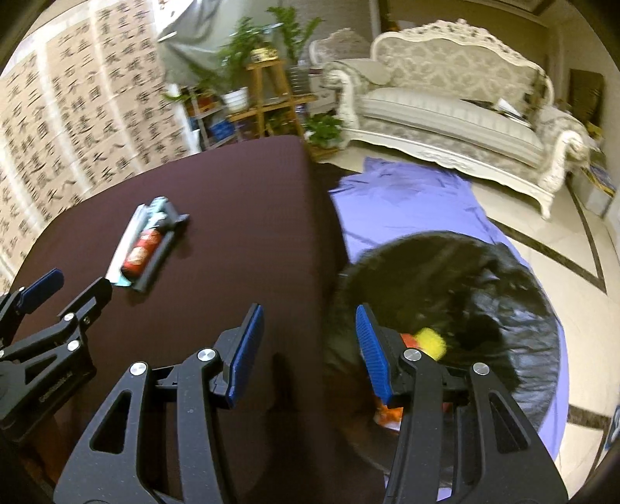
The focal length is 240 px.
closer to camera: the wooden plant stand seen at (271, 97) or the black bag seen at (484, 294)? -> the black bag
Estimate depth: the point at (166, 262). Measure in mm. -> 185 mm
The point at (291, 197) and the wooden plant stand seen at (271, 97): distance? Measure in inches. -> 53.0 in
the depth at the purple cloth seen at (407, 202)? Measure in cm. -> 117.3 cm
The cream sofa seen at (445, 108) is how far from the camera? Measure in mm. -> 1059 mm
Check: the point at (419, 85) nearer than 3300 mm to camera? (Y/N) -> Y
